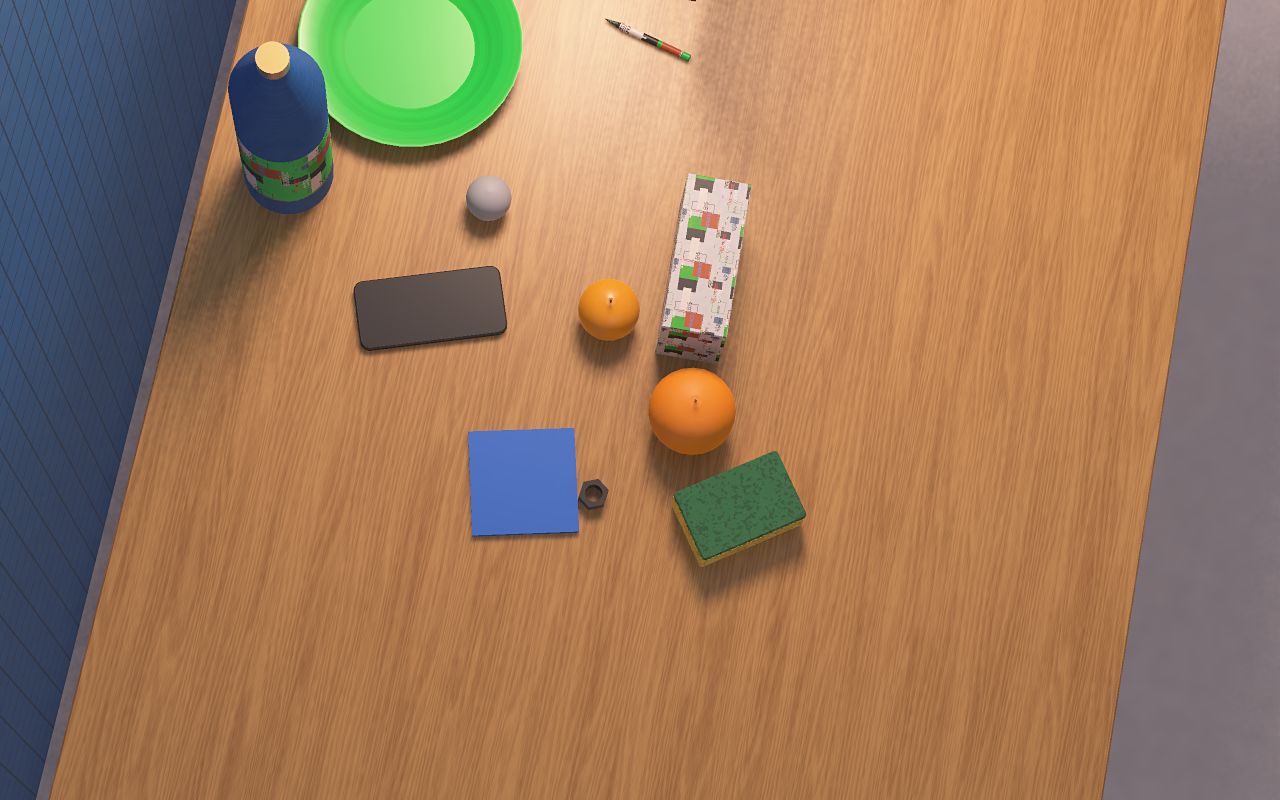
what is distance of the pen at pixel column 651, row 40 to the camera
(1) 3.0 metres
(2) 1.8 metres
1
which is deeper the phone at pixel column 430, row 308 or the surface at column 1169, row 506
(1) the surface at column 1169, row 506
(2) the phone at pixel column 430, row 308
1
How far is the sponge at pixel column 738, row 508 located from the surface at column 372, row 307?
(1) 0.8 metres
(2) 0.4 metres
2
Find the distance between the pen at pixel column 651, row 40 and the phone at pixel column 430, row 308.
(1) 0.5 metres
(2) 0.4 metres
2
What distance is the bottle at pixel column 282, row 127 from the camera at?
(1) 2.7 metres
(2) 1.7 metres
1
how far away is the sponge at pixel column 738, row 508 from the camera in this shot
(1) 2.8 metres
(2) 1.7 metres
1
